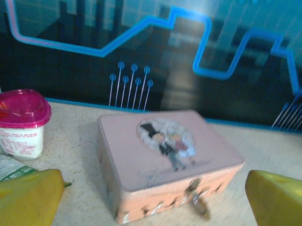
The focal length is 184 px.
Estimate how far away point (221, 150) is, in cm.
35.5
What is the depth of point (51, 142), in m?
0.388
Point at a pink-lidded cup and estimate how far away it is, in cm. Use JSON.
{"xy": [23, 119], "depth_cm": 28.1}
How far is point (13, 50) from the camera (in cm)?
46.3
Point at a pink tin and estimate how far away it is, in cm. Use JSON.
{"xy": [166, 160], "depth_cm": 30.2}
